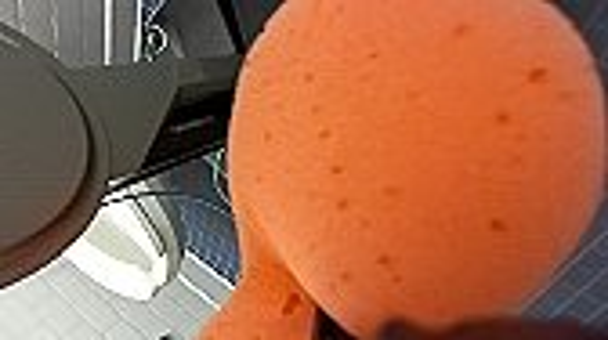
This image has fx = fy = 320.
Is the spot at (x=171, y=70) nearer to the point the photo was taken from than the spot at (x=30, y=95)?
No.
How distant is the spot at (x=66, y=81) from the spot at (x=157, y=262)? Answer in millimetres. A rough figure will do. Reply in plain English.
Straight-line distance, the spot at (x=157, y=262) to the spot at (x=66, y=81): 632 millimeters.
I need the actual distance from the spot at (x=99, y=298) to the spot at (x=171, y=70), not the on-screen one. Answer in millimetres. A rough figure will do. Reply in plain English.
Going straight from the spot at (x=99, y=298) to the spot at (x=171, y=70) covers 1172 millimeters.
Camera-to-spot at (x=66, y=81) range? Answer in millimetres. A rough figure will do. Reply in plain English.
From where the picture was taken, the spot at (x=66, y=81) is about 169 millimeters away.
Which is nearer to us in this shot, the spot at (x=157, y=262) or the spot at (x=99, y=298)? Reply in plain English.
Between the spot at (x=157, y=262) and the spot at (x=99, y=298), the one closer to the camera is the spot at (x=157, y=262).
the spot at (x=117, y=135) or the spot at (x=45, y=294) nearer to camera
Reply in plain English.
Comparing how far the spot at (x=117, y=135) and the spot at (x=45, y=294) are from the camera, the nearer is the spot at (x=117, y=135).
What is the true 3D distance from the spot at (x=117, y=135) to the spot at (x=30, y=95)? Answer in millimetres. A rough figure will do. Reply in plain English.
distance from the spot at (x=117, y=135) to the spot at (x=30, y=95) is roughly 59 millimeters
